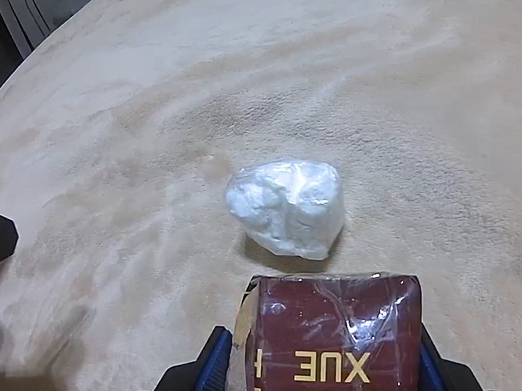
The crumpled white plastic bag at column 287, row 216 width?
5.8 cm, roughly.
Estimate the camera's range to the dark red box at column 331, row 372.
It's about 9.5 cm away.
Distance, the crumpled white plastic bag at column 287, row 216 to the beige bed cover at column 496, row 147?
The distance is about 13.8 cm.
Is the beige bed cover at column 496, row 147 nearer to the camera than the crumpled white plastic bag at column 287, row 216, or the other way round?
The crumpled white plastic bag sits closer.
